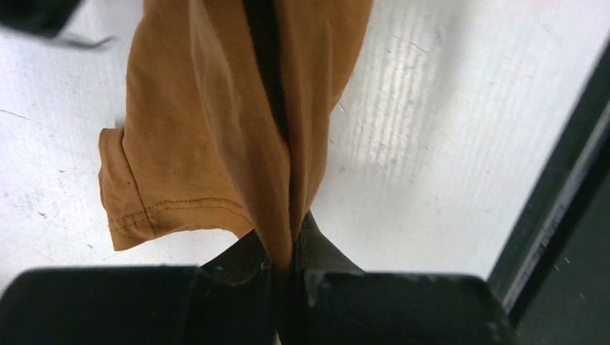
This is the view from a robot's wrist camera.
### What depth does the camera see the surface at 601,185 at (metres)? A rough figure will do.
about 0.17 m

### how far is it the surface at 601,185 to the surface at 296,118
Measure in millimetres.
about 174 mm

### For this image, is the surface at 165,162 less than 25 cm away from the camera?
yes

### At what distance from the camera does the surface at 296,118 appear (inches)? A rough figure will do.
about 5 in

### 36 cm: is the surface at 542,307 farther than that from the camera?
no

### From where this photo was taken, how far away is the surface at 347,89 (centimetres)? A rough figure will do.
about 15 cm

